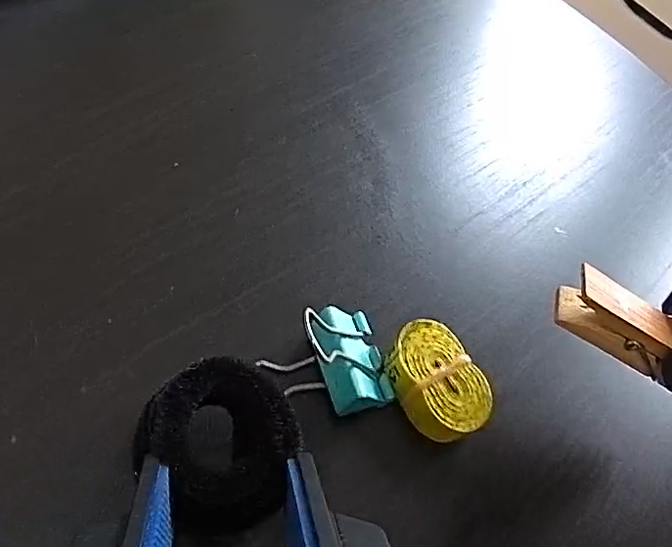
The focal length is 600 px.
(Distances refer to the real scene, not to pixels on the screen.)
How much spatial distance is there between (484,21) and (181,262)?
0.196 metres

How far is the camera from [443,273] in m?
0.179

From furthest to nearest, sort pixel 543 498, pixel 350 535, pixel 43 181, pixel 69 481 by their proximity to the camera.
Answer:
pixel 43 181 → pixel 543 498 → pixel 69 481 → pixel 350 535

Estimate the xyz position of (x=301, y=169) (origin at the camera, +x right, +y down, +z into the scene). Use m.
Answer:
(-0.010, -0.033, 0.192)

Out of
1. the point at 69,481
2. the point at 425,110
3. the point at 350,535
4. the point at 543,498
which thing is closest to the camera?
the point at 350,535

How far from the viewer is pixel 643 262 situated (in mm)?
200

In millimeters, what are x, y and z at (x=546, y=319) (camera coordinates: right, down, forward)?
(65, 13, 177)

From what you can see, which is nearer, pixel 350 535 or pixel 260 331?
pixel 350 535

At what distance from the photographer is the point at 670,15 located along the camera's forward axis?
2.608 feet

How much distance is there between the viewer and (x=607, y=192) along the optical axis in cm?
21.6

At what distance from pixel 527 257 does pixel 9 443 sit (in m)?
0.162

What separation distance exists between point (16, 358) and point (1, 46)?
0.476ft

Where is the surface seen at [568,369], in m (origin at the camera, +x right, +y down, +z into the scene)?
(0.071, 0.027, 0.170)

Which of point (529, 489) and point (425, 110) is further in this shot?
point (425, 110)

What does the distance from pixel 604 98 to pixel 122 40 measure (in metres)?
0.211

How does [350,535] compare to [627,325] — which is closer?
[350,535]

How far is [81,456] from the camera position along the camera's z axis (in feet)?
0.428

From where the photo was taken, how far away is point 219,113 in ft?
0.657

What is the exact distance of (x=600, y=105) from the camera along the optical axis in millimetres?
249

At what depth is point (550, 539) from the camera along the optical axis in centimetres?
14.0

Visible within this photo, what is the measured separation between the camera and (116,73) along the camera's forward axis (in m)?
0.205

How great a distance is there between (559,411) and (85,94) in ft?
0.616

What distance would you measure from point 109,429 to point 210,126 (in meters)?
0.107
